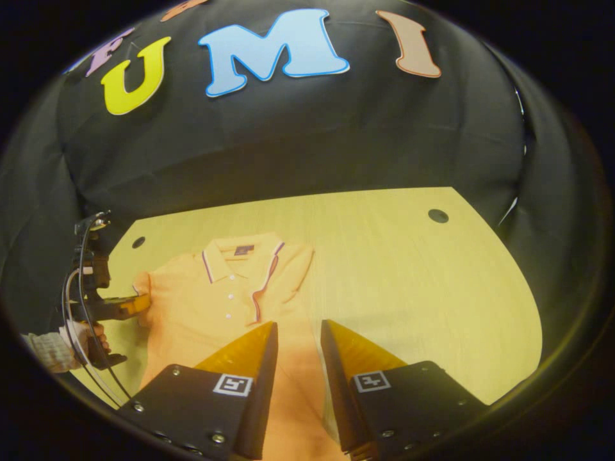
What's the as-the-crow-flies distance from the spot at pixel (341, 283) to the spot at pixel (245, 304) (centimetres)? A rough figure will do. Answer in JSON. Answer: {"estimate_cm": 17}
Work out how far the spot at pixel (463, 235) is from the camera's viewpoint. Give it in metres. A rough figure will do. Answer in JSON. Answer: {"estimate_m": 0.38}
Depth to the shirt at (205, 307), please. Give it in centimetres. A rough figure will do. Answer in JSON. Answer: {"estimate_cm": 31}
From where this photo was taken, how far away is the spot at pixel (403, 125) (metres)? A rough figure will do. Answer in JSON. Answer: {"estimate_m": 0.45}
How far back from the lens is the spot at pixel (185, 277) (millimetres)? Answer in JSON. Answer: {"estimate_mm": 375}
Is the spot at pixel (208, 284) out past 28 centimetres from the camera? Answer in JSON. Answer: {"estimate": true}
